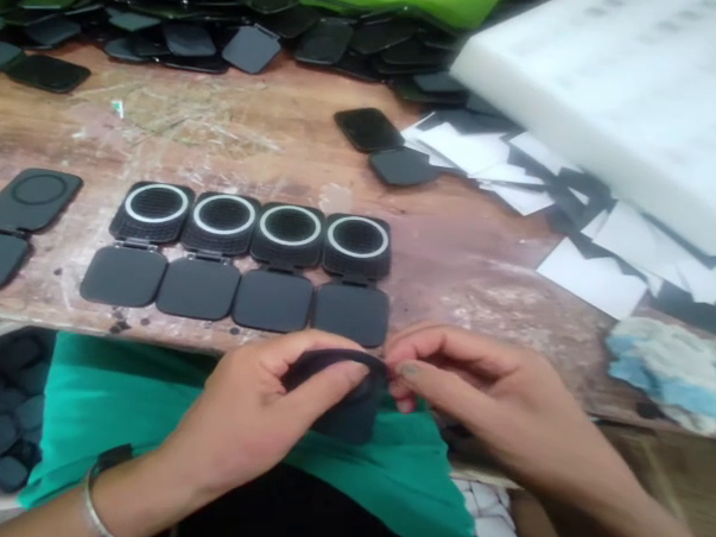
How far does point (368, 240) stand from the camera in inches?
13.62

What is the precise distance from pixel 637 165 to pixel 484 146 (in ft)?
0.398

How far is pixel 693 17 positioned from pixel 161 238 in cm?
56.0

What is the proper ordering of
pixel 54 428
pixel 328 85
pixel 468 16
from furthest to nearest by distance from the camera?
1. pixel 468 16
2. pixel 328 85
3. pixel 54 428

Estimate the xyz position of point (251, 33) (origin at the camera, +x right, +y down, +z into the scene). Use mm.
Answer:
(-118, -362, 373)

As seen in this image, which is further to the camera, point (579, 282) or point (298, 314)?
point (579, 282)

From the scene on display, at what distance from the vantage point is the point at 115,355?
38.8 centimetres

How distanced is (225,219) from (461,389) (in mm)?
228

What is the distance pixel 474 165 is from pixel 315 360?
29.8 cm

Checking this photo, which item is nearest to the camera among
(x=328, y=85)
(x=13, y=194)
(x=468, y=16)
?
(x=13, y=194)

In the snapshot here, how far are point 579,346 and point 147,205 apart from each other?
390mm

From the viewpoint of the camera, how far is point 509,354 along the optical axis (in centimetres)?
23.6

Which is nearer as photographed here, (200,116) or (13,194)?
(13,194)

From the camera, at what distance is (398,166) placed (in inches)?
14.97

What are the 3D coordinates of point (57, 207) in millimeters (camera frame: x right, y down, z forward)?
(-257, -66, 271)

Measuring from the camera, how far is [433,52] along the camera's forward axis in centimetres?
44.6

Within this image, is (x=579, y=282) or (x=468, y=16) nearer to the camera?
(x=579, y=282)

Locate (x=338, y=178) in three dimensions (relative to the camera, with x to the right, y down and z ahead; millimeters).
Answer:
(-19, -119, 370)

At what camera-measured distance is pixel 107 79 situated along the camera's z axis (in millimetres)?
336

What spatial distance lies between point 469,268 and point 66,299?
340 mm

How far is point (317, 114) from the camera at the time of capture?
1.299 ft

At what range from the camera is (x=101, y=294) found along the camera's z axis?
0.870ft

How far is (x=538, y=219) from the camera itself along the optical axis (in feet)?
1.367
